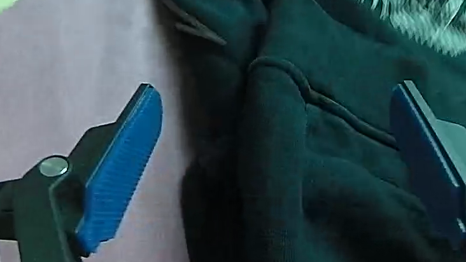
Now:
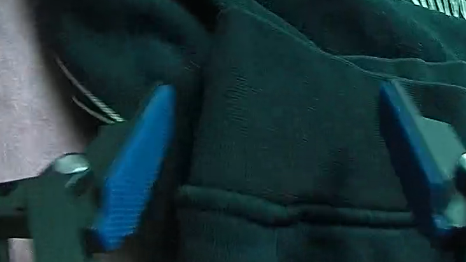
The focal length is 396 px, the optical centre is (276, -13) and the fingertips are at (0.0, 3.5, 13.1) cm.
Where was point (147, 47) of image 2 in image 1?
[228, 4]
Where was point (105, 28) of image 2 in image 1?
out of view
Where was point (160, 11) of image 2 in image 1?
out of view
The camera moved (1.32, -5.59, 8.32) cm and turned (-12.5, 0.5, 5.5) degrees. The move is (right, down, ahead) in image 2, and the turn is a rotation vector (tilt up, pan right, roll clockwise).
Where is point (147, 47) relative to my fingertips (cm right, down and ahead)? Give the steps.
Match in image 1: (228, 4)
Lens distortion: small
Without the rotation = (228, 4) rotated by (12.5, -0.5, -5.5) degrees = (221, -78)
Parallax in y = -78 - 47 = -125 px
Pixels from centre = -78 - (-13) = -65 px
Depth = (focal length · move down - pixels from centre · move ahead) / parallax = (396 · (-5.59) - (-65) · 8.32) / (-125) = (-2213.64 - (-540.8)) / (-125) = -1672.84 / (-125) = 13.4 cm
Right of the camera ≈ -4.6 cm
Down from the camera ≈ 2.1 cm
Offset = (right, down, depth) - fingertips = (-4.6, 2.1, 13.4) - (0.0, 3.5, 13.1) = (-4.6, -1.4, 0.3) cm
Between the fingers? maybe
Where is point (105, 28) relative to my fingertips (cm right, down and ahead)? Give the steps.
Match in image 1: out of view, so can't triangulate
Estimated depth ≈ 12.5 cm
Right of the camera ≈ -5.8 cm
Down from the camera ≈ 1.4 cm
Offset = (right, down, depth) - fingertips = (-5.8, 1.4, 12.5) - (0.0, 3.5, 13.1) = (-5.8, -2.1, -0.6) cm
Between the fingers? no
